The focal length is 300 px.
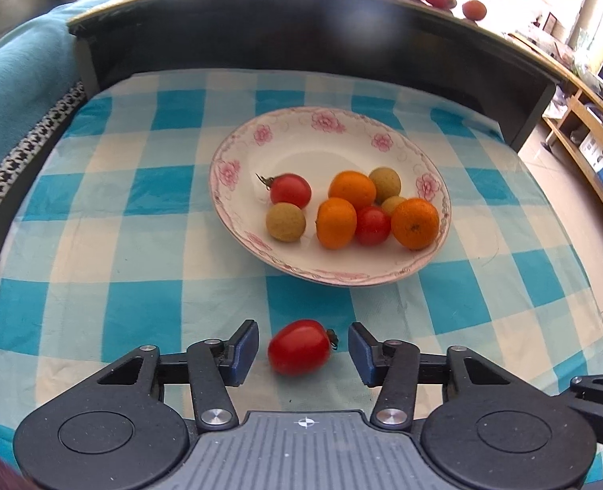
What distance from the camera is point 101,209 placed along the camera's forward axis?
0.665ft

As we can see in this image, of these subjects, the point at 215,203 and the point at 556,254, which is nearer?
the point at 215,203

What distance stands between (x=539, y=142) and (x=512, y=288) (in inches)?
50.94

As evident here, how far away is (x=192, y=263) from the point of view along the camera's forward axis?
19.2 centimetres

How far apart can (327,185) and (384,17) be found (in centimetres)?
20.1

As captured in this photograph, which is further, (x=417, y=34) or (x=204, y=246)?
(x=417, y=34)

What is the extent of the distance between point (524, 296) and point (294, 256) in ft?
0.664

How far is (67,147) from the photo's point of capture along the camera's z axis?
0.229 m

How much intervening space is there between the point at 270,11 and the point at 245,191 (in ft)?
0.629

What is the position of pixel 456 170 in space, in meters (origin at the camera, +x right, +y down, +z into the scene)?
(0.166, -0.082, 0.283)

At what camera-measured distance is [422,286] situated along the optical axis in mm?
204

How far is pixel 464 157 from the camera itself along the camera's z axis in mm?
297

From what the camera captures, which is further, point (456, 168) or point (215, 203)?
point (456, 168)

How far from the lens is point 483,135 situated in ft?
1.090

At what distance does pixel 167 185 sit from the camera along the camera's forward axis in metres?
0.228

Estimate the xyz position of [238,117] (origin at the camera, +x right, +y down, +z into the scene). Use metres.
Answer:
(-0.066, -0.134, 0.288)

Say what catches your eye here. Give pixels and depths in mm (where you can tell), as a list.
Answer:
- red cherry tomato (299, 347): 149 mm
- teal blanket (24, 82)

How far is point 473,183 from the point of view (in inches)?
10.82
